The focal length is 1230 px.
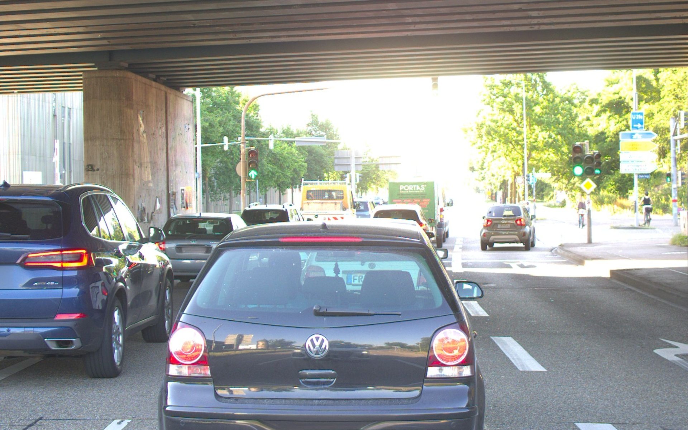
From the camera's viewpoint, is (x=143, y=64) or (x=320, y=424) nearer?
(x=320, y=424)

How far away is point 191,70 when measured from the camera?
33.0 meters

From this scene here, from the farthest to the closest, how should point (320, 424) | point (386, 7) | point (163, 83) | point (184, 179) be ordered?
point (184, 179), point (163, 83), point (386, 7), point (320, 424)

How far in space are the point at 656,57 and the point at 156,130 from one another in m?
13.2

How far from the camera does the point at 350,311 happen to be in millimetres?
5658

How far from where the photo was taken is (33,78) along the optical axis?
1347 inches

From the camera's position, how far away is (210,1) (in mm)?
21291

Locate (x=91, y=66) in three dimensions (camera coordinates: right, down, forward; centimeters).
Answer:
(-646, -369, 3170)

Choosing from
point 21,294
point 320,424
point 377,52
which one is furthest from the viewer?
point 377,52

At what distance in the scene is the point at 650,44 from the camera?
28.7 m

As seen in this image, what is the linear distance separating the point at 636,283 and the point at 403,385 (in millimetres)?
19654

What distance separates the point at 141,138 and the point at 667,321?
54.3ft

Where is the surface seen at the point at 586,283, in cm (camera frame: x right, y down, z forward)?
(492, 145, 2468)

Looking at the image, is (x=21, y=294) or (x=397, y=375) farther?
(x=21, y=294)

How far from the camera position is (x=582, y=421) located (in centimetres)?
896

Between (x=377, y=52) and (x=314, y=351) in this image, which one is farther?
(x=377, y=52)

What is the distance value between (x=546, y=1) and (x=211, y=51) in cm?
1043

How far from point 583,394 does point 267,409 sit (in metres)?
5.26

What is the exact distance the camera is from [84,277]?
1006 cm

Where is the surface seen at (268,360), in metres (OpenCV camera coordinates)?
(-0.33, 0.67, 5.56)

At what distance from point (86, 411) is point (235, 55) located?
834 inches

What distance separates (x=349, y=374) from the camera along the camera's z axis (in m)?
5.55

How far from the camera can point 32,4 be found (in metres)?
21.3
